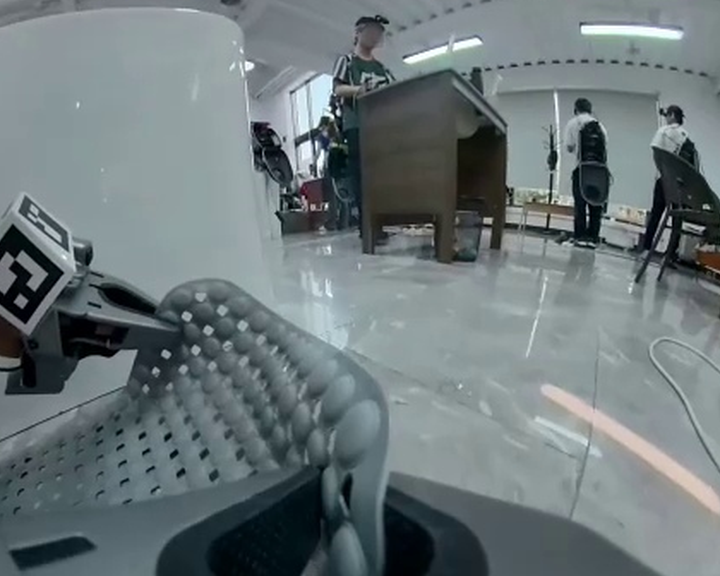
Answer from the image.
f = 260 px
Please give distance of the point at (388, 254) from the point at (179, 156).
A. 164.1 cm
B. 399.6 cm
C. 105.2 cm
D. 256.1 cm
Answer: C
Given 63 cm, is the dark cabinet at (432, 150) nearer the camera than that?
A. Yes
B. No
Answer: B
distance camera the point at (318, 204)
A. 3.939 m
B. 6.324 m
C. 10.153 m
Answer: A
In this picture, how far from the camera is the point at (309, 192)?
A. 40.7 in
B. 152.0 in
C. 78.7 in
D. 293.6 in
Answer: B
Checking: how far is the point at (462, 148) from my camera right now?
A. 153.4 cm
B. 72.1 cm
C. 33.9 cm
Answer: A
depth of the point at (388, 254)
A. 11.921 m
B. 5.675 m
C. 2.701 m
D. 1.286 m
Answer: D
